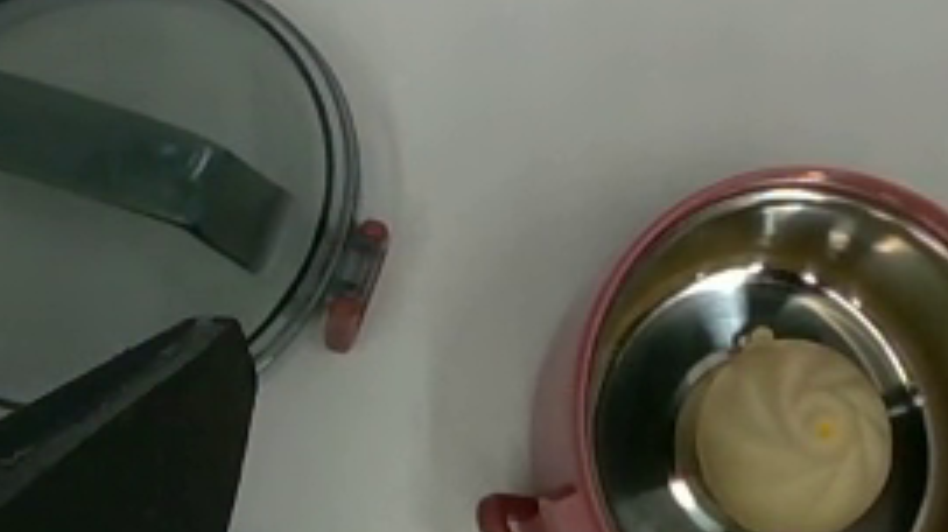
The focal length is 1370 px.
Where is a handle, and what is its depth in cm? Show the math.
Position in the image: (89, 183)
Edges: (86, 197), (115, 107)
Span in pixels = sqrt((115 - 86)^2 + (197 - 107)^2) = 95 px
True span ≈ 2.4 cm
Distance from the camera = focal length * true span / span in pixels = 1370 * 2.4 / 95 = 34.6 cm
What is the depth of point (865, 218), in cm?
40.1
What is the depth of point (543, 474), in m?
0.396
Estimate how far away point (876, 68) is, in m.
0.479
